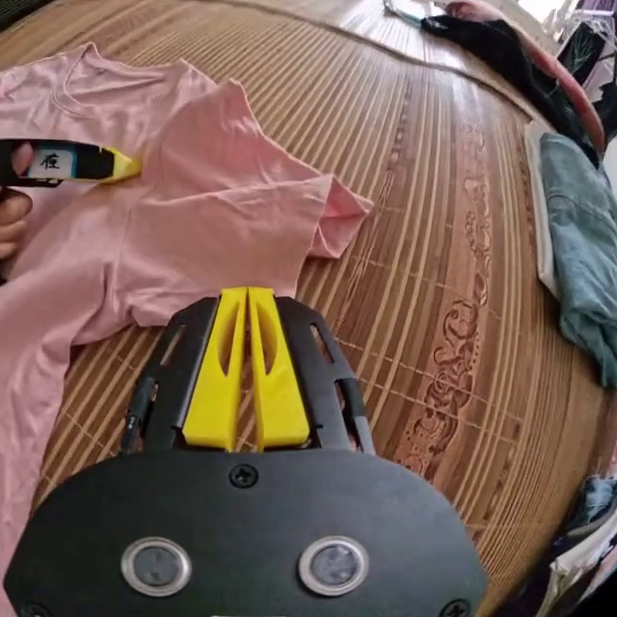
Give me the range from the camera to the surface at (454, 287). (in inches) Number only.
9.1
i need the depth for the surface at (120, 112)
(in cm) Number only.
20.0
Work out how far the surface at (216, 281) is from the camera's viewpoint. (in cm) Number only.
18.3
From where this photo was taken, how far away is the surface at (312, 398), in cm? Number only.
7.5
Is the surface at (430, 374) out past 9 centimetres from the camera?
yes
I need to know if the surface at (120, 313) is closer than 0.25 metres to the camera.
yes
